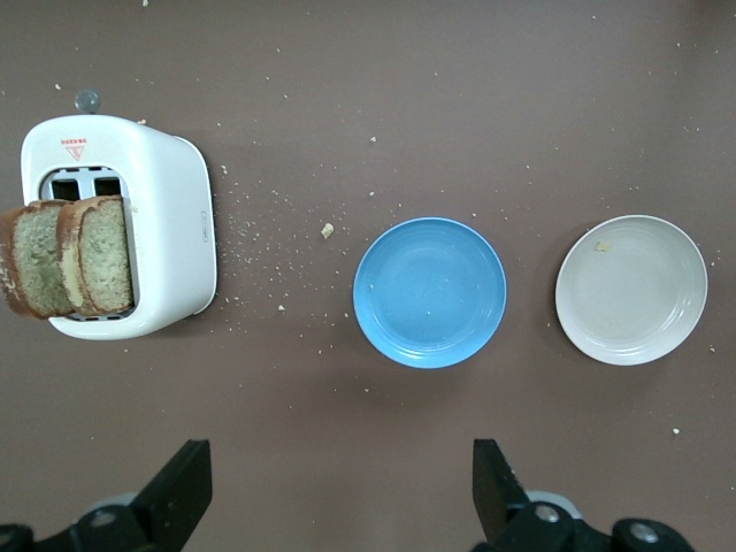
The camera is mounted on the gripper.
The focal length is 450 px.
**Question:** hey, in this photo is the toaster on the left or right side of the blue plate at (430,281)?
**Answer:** left

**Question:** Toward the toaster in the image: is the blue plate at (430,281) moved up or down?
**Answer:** up

